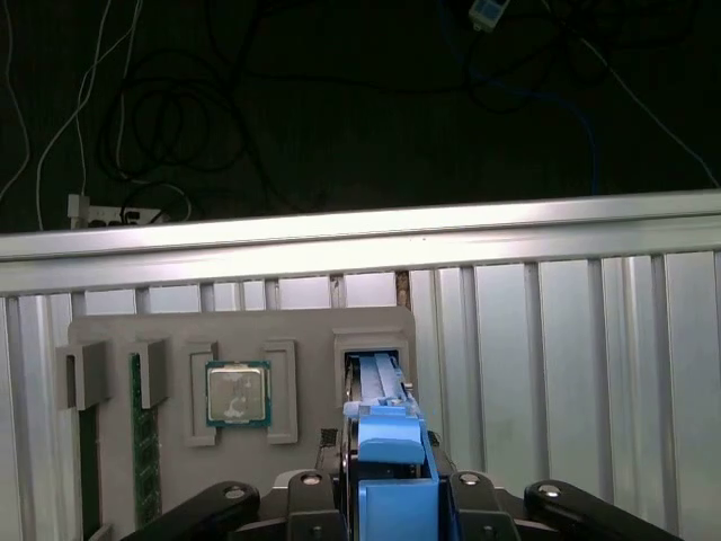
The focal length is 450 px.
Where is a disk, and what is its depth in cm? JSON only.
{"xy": [377, 378], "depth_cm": 18.5}
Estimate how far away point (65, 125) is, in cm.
110.0
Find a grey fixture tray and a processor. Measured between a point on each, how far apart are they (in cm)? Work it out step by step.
Grey fixture tray: at (114, 331), depth ~ 26.4 cm
Processor: at (238, 395), depth ~ 25.1 cm
Offset in the image plane ~ 8.5 cm
Depth offset = 26.4 - 25.1 = 1.3 cm
Straight-line distance = sqrt(offset in the image plane**2 + depth offset**2) = sqrt(8.5**2 + 1.3**2) = 8.6 cm
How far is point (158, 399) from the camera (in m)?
0.249
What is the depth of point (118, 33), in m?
1.091
